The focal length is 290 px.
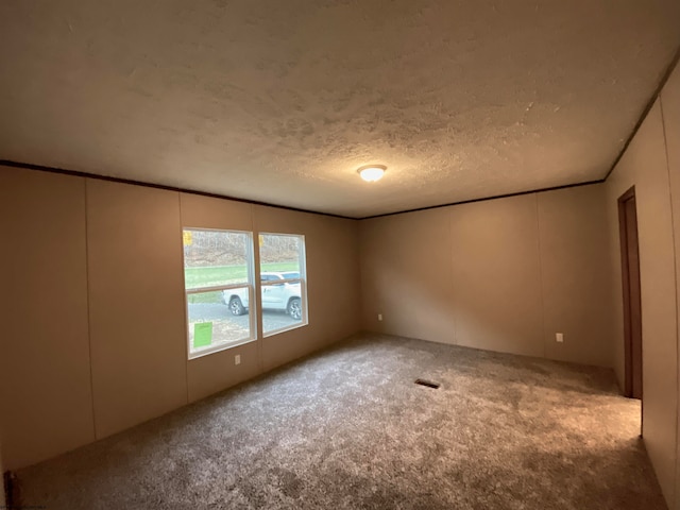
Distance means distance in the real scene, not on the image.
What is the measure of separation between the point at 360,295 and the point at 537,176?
3524 millimetres

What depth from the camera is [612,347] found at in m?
3.44

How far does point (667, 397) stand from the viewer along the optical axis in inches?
63.9

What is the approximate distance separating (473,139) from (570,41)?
950mm

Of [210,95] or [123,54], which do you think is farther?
[210,95]

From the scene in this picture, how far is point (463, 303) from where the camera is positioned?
178 inches

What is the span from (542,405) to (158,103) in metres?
3.82

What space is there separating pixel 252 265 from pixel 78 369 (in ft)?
6.35

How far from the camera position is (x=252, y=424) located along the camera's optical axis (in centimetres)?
263

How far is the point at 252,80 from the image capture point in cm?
130

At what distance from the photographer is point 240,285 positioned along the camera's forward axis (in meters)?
3.70

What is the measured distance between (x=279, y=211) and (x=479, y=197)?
2907 mm

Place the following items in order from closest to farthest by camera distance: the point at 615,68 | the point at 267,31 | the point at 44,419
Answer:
the point at 267,31, the point at 615,68, the point at 44,419

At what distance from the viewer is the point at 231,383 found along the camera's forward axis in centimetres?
349

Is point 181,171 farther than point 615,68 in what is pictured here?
Yes

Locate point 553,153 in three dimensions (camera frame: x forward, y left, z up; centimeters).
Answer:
(247, -181, 86)

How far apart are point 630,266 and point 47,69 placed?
14.0 ft

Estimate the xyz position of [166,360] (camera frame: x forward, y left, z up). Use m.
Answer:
(2.97, 1.78, -1.08)

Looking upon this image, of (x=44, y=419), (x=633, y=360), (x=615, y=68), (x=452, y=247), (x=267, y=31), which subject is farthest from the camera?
(x=452, y=247)

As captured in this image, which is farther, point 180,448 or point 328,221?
point 328,221

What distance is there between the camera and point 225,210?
3.55m

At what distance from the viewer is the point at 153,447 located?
7.73 feet

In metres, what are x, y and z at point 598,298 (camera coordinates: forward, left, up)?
(3.52, -3.14, -0.52)
